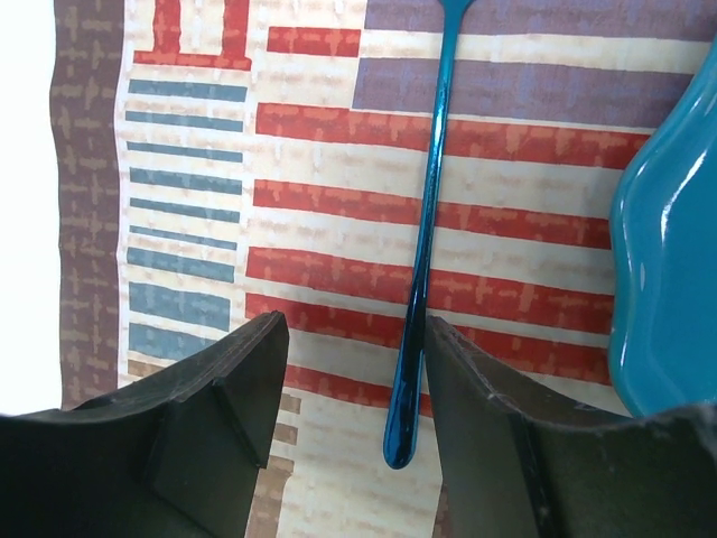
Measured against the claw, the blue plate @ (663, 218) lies right.
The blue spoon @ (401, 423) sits 1.7 inches from the gripper's fingertips.
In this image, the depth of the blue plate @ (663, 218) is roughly 4.8 inches.
